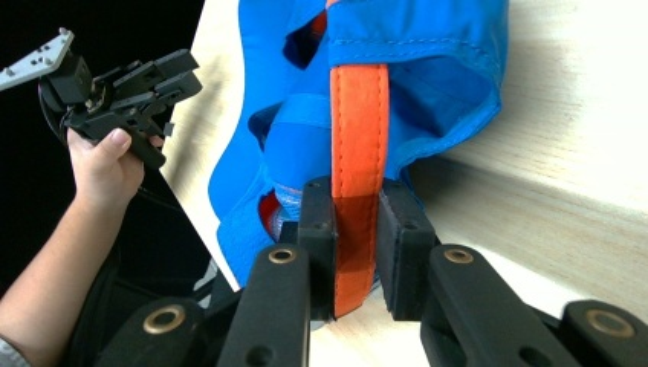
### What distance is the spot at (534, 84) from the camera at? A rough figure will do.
0.12 m.

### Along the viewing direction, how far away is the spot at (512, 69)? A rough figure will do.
0.12 m.

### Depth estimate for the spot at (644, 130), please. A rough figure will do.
0.09 m.

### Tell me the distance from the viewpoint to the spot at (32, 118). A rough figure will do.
0.94 m.

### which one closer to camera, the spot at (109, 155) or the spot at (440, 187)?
The spot at (440, 187).

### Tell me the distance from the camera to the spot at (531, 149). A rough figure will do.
0.11 m.

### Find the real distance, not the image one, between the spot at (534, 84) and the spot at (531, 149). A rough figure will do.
0.02 m.

